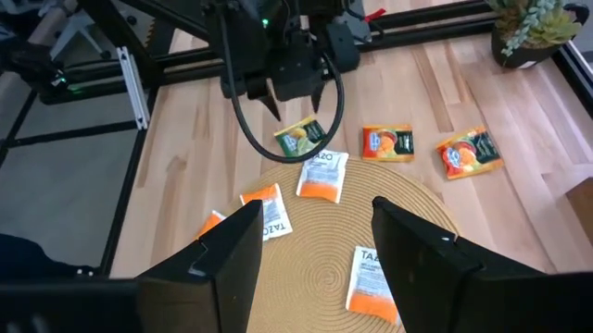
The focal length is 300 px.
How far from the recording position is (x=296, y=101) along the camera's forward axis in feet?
1.79

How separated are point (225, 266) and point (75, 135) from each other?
2.21 meters

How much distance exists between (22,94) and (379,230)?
290.0 cm

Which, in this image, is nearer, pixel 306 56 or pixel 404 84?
pixel 306 56

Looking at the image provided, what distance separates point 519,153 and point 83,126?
2.18 m

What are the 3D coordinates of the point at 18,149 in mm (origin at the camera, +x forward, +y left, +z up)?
(1863, 1730, 91)

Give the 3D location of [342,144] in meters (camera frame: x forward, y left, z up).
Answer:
(0.483, -0.075, 0.031)

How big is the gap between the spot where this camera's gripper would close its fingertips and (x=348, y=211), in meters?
0.33

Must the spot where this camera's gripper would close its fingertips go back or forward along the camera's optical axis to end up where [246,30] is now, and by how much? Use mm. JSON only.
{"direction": "forward", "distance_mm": 169}

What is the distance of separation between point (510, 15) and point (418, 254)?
1.728ft

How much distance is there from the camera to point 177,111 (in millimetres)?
590

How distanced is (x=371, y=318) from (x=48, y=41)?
3.12 metres

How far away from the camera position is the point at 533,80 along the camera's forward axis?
1.558ft

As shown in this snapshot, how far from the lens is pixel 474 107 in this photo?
47.1 cm

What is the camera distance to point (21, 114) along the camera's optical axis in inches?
79.97

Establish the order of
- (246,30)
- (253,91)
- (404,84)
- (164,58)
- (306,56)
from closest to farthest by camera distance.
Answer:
1. (246,30)
2. (306,56)
3. (253,91)
4. (404,84)
5. (164,58)

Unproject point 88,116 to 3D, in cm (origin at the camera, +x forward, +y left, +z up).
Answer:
(189.9, 131.3, 30.4)

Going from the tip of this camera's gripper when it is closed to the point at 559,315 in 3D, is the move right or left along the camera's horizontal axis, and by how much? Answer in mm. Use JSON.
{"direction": "right", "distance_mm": 25}

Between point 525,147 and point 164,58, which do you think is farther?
point 164,58

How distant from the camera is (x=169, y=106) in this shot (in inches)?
23.63

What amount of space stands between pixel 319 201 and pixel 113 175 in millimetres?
1550

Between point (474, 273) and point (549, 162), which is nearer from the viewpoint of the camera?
point (474, 273)

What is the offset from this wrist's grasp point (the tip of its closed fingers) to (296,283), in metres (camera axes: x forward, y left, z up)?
(0.282, 0.008, -0.137)

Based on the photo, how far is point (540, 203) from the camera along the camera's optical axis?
0.39 metres

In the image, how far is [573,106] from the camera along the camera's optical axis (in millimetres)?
441

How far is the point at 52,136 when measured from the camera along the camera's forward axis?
1858 mm

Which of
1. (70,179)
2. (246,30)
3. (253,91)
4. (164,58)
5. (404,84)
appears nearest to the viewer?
(246,30)
